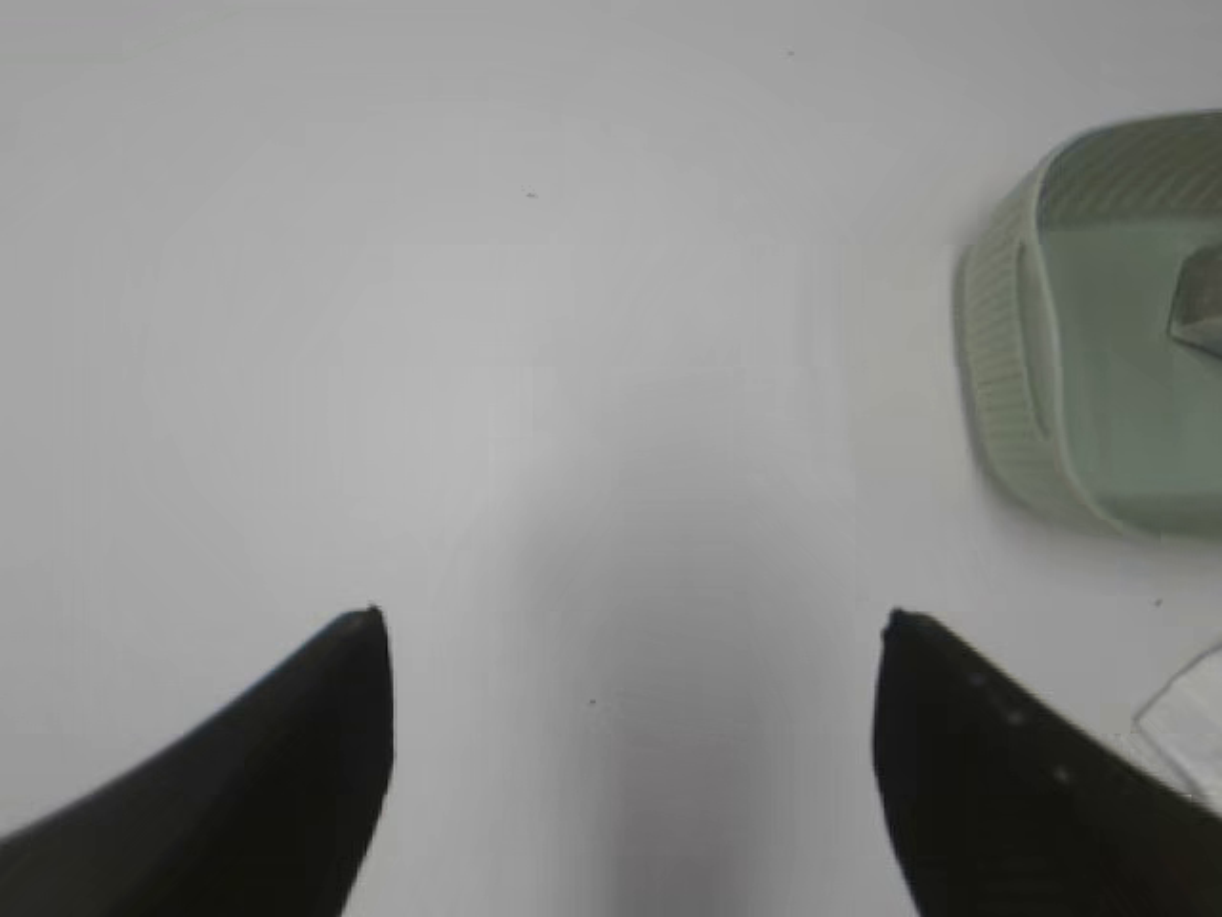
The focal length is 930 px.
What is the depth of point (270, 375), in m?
0.39
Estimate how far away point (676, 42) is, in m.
0.41
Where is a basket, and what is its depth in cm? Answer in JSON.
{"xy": [1022, 365], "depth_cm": 33.4}
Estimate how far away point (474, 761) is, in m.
0.38
